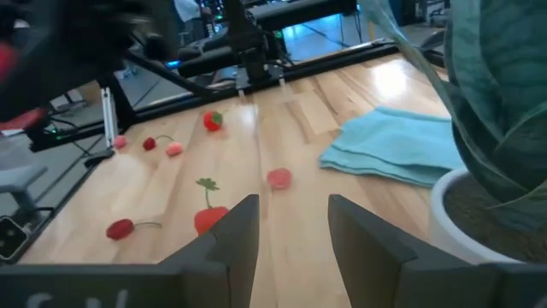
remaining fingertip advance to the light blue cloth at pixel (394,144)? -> 9.5 inches
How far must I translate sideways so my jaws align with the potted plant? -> Right by 3.9 inches
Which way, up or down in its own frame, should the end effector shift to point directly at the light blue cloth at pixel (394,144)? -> Down
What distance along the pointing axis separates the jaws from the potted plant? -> 0.9 inches
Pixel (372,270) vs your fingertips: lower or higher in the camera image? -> Lower
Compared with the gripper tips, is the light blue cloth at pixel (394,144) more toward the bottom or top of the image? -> Top
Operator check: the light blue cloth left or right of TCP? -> Right
